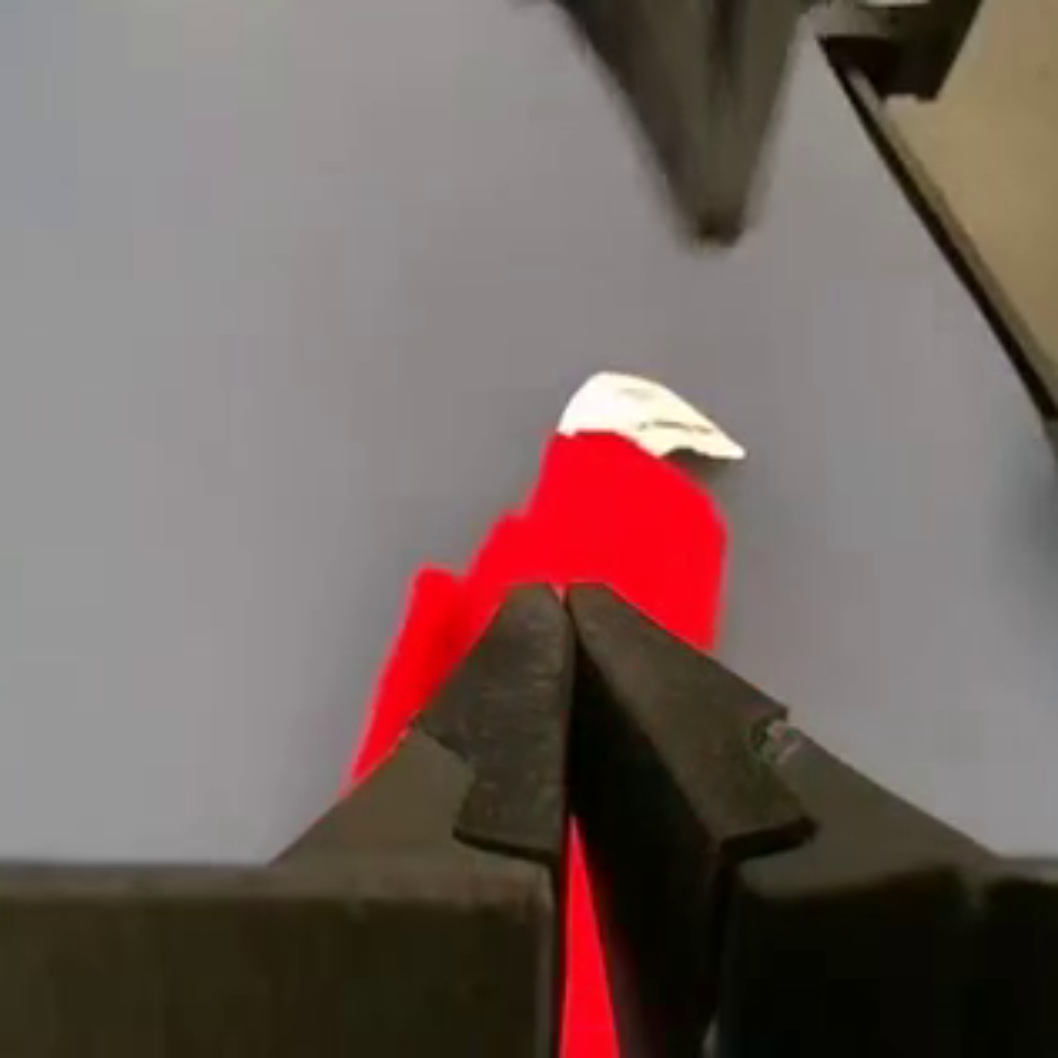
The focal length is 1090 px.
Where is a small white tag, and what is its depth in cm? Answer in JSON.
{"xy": [627, 403], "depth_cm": 27.1}
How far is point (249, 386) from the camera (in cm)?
28.7
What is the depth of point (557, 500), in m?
0.229
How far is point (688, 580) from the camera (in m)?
0.222
